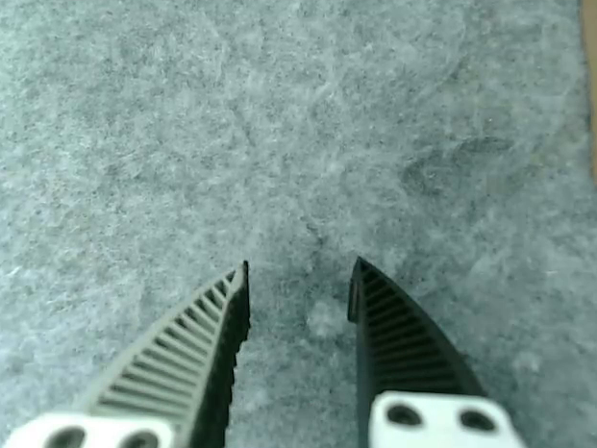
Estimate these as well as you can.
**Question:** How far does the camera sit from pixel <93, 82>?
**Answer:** about 0.160 metres

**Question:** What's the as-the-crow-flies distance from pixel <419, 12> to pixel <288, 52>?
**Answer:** about 0.050 metres

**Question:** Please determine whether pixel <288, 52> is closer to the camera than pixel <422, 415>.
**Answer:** no

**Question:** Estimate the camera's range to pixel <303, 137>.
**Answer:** about 0.151 metres

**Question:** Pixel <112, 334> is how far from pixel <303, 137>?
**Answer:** about 0.091 metres

